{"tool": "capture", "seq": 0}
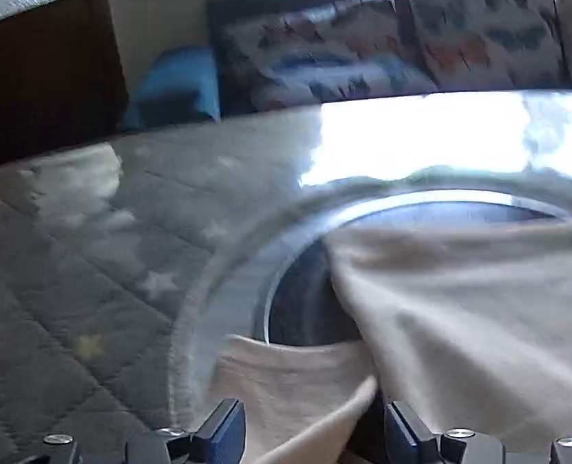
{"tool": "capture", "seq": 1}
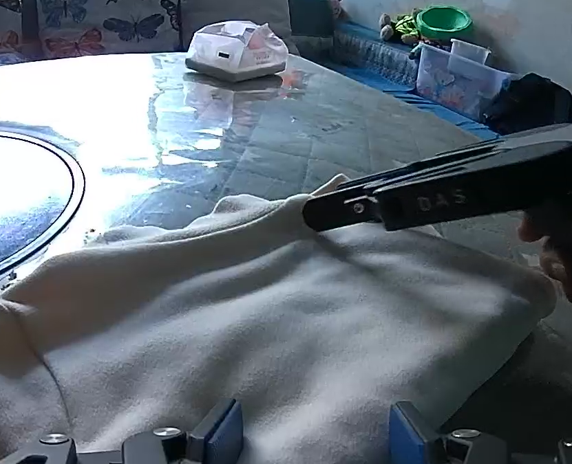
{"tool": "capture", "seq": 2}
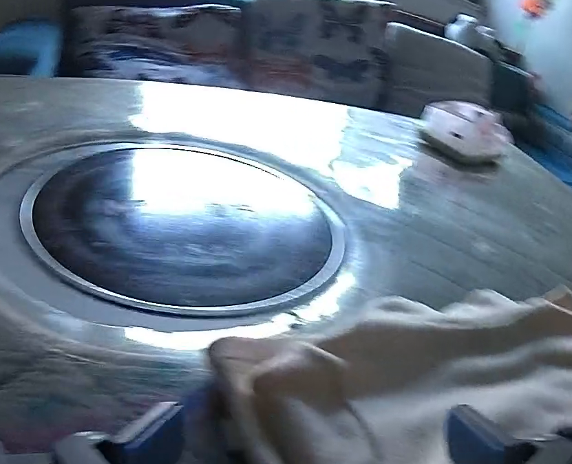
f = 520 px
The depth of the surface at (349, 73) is 2004mm.
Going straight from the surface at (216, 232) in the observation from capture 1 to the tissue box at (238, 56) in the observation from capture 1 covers 409mm.
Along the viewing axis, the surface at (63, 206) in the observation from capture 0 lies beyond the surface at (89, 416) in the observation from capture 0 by 152mm.
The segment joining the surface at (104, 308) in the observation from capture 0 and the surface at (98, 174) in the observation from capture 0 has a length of 164mm.
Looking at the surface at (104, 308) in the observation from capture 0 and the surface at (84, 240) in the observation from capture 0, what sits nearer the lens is the surface at (104, 308) in the observation from capture 0.
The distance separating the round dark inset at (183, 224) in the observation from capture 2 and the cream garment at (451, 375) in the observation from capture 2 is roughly 201mm.
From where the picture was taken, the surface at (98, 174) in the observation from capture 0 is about 374mm away.
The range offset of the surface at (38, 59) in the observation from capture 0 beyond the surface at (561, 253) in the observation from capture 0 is 1659mm.
